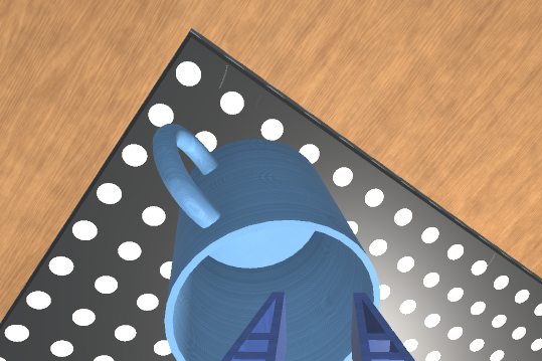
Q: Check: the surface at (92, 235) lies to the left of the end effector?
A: yes
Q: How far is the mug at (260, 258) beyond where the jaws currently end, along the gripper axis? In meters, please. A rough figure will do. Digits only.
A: 0.17
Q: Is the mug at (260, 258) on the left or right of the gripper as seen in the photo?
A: left
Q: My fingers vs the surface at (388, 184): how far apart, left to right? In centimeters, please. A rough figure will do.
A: right by 5
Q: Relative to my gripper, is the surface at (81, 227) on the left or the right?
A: left
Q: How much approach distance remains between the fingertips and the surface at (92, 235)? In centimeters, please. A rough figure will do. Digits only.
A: 15
